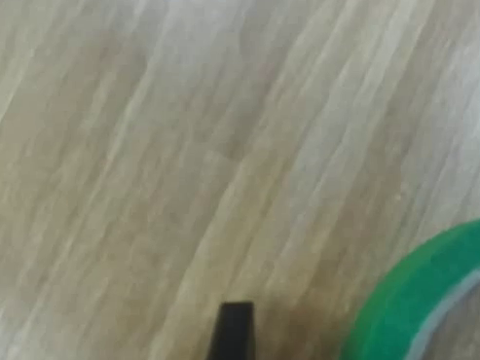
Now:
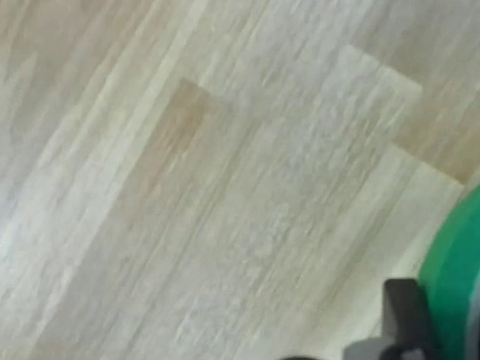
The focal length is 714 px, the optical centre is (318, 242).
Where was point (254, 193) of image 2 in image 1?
out of view
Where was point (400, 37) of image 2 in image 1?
out of view
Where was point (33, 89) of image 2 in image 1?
out of view
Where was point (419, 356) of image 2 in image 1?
on the gripper
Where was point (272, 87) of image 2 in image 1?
out of view
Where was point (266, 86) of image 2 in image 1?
out of view
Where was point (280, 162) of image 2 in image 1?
out of view
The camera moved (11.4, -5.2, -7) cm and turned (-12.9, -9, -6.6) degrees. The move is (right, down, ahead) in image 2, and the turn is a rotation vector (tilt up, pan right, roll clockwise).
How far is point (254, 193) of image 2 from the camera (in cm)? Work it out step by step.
In image 1: out of view, so can't triangulate
Depth ≈ 22.7 cm
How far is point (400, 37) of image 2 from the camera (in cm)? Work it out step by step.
In image 1: out of view, so can't triangulate
Depth ≈ 21.7 cm
